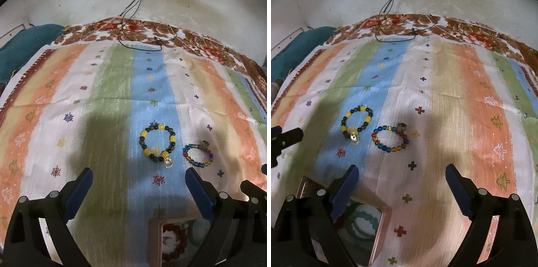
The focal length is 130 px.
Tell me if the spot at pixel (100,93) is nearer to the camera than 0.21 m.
No.

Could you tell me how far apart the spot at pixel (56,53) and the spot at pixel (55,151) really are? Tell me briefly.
My estimate is 0.511 m.

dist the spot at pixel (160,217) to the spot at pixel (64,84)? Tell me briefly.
About 0.402 m apart.

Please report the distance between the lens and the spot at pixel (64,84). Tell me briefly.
The camera is 0.312 m from the spot at pixel (64,84).

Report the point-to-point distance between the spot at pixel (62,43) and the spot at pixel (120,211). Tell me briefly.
About 0.791 m apart.

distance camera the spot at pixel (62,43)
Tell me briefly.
It's about 0.483 m away.

